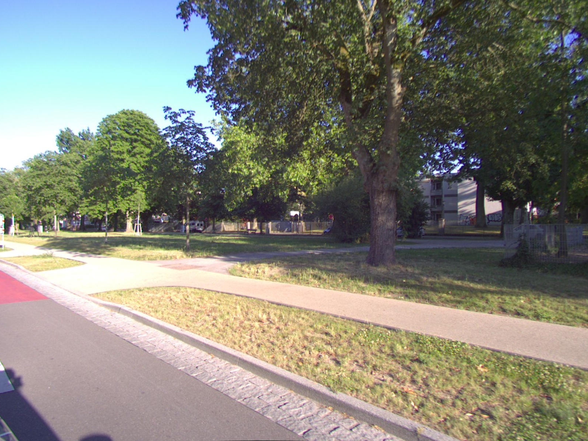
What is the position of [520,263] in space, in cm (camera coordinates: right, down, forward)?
(562, 104, 963)

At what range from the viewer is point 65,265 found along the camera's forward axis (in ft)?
41.6

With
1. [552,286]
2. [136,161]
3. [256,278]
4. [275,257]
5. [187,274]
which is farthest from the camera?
[136,161]

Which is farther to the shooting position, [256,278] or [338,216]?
[338,216]

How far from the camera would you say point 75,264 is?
519 inches

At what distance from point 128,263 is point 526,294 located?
12.2m

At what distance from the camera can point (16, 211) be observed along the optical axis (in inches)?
1677

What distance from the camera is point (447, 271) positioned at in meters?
8.64

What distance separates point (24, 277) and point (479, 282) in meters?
11.8

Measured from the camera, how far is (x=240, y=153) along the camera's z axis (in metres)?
29.1

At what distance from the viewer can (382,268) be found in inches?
345

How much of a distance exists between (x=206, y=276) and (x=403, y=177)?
5.54 m

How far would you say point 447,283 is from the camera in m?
7.28

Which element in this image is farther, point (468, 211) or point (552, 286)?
point (468, 211)

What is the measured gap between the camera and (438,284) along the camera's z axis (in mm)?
7280

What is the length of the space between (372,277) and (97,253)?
15079mm

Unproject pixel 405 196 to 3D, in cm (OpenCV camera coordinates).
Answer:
(271, -58, 923)

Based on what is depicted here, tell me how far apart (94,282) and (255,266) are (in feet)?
14.2

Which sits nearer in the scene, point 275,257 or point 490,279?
point 490,279

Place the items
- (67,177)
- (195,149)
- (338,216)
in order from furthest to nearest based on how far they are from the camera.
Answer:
(67,177) > (338,216) > (195,149)

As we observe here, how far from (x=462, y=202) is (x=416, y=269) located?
199ft

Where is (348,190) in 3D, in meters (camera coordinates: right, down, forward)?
(3.10, -1.66, 21.53)

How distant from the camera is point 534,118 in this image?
860 cm
